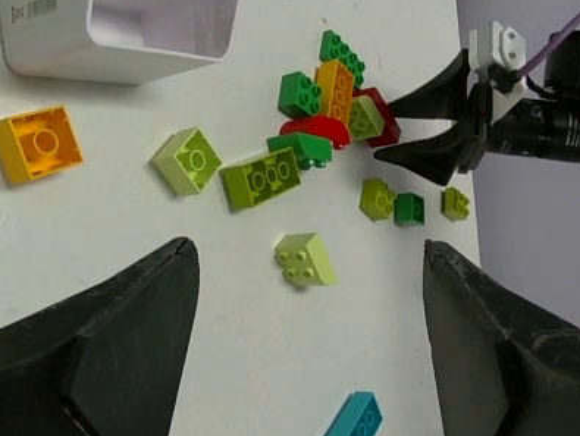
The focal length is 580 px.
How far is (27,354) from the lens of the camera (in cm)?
7.7

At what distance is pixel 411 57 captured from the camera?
715mm

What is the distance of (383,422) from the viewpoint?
1.894 ft

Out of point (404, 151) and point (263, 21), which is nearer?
point (263, 21)

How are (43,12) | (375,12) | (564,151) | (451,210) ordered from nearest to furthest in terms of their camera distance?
(43,12), (564,151), (375,12), (451,210)

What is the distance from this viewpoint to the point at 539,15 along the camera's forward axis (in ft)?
2.810

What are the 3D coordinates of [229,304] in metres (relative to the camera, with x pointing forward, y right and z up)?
(0.420, -0.042, -0.062)

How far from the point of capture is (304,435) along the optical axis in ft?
1.559

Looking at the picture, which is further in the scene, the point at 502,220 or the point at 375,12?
the point at 502,220

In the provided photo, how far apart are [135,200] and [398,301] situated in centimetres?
35.2

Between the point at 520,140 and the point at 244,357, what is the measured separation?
0.315m

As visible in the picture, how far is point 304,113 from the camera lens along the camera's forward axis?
487 millimetres

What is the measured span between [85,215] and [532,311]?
0.939ft

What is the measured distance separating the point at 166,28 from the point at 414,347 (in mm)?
447

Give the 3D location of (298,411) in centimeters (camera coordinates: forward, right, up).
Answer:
(47.3, 0.8, -15.6)

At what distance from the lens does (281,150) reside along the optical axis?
0.448 metres

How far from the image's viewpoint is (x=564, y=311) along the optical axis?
824 millimetres

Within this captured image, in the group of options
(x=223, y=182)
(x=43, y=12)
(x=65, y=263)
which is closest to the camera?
(x=43, y=12)

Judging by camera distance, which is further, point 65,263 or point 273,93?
point 273,93

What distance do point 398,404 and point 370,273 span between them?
143mm

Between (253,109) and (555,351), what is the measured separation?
40.3 centimetres

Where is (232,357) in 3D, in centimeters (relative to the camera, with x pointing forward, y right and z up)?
(41.9, -4.0, -9.9)

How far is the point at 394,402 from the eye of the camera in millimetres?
598
